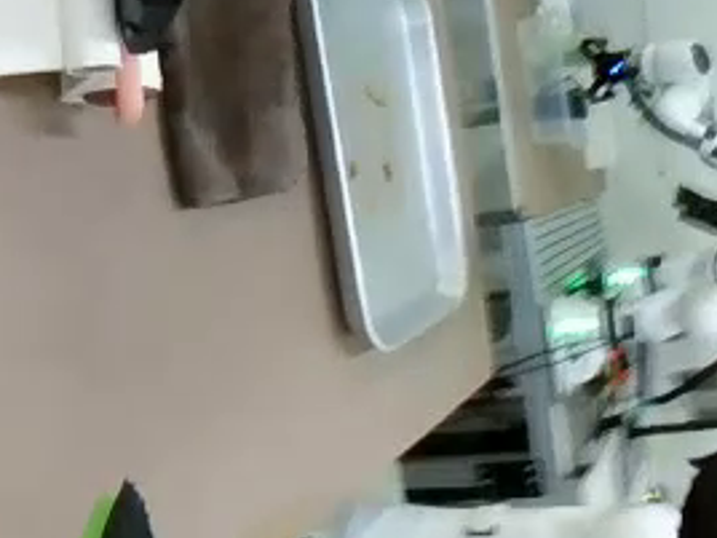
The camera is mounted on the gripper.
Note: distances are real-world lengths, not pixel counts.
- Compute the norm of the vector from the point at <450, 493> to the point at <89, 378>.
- 1.865 m
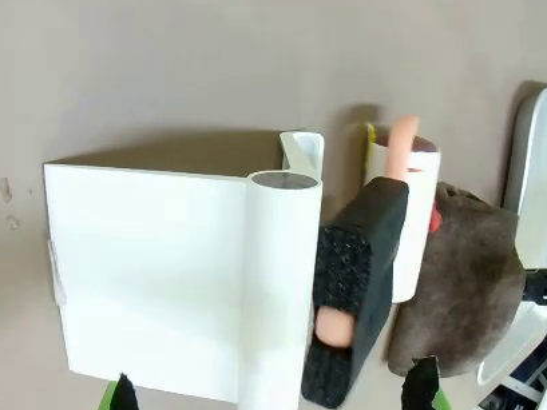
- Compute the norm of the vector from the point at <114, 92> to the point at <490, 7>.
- 0.338 m
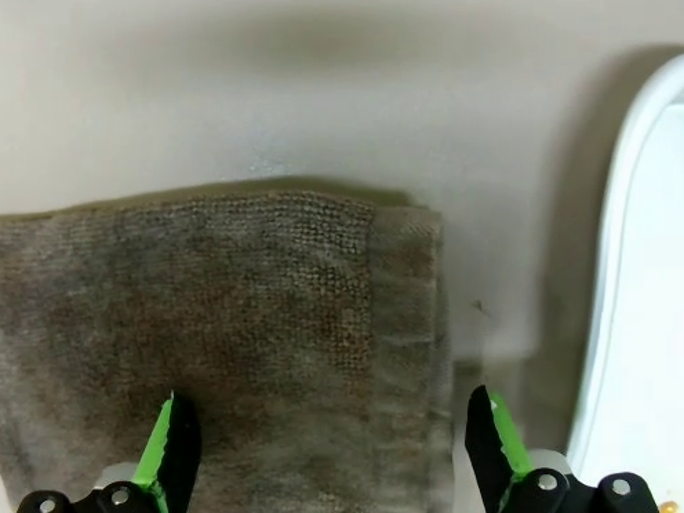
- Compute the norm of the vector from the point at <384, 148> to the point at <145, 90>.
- 0.068 m
